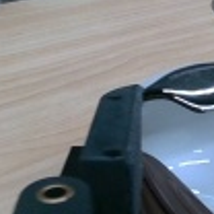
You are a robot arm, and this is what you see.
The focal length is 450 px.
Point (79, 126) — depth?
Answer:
32.7 centimetres.
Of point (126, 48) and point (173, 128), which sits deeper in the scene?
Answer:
Point (126, 48).
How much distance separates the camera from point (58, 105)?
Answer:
34.0 centimetres.
